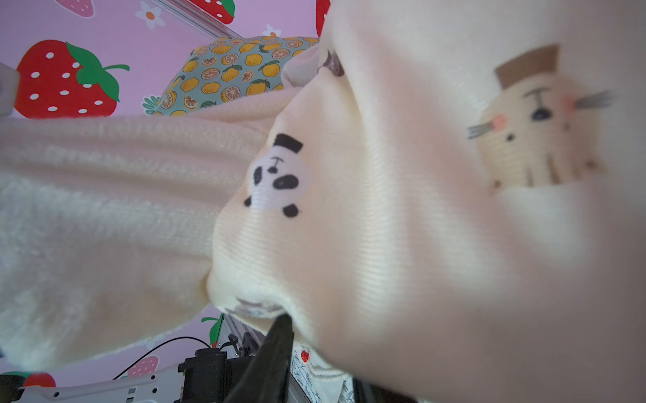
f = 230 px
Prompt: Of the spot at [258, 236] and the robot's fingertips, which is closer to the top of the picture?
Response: The spot at [258, 236] is nearer the top of the picture than the robot's fingertips.

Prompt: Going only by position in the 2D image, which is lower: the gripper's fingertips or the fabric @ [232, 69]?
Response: In the 2D image, the gripper's fingertips appear lower than the fabric @ [232, 69].

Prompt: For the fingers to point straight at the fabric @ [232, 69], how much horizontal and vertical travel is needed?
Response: Move the gripper 102 millimetres left and 97 millimetres up.

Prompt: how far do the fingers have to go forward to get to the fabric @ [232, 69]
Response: About 229 millimetres.

